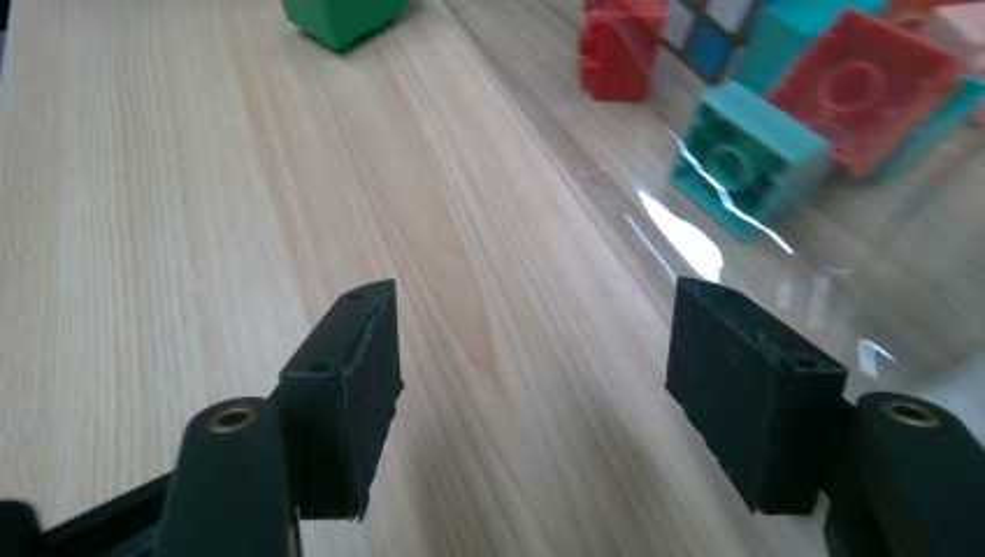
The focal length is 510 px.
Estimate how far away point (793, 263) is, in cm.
14.3
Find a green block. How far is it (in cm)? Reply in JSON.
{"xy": [349, 26], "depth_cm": 18.9}
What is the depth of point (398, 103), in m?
0.182
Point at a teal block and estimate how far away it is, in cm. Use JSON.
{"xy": [760, 154], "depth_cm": 13.4}
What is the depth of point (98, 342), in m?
0.131
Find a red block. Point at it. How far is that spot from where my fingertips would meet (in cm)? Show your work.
Where the fingertips would meet: at (531, 317), depth ≈ 11.2 cm
Red block: at (870, 77), depth ≈ 13.7 cm
Ahead = object depth − fingertip depth = 13.7 − 11.2 = 2.5 cm
Right of the fingertips ≈ 9.5 cm
Down from the fingertips ≈ -6.4 cm
Distance = √(ahead² + right² + down²) = √(2.5² + 9.5² + (-6.4)²) = 11.7 cm
